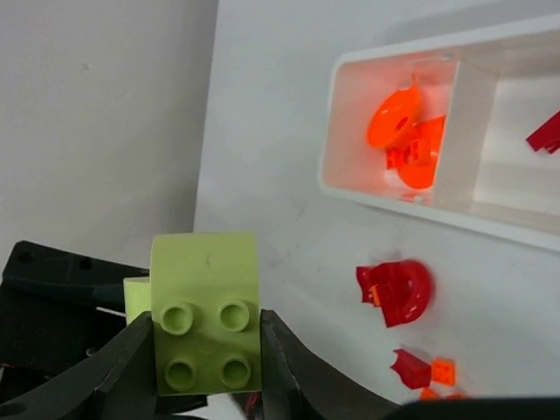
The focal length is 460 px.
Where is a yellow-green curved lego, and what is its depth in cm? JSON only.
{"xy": [205, 309], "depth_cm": 13.6}
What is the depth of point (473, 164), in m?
0.286
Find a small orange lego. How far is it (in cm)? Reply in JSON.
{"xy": [442, 367], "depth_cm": 32.3}
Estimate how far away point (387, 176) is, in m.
0.357
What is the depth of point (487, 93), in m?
0.275
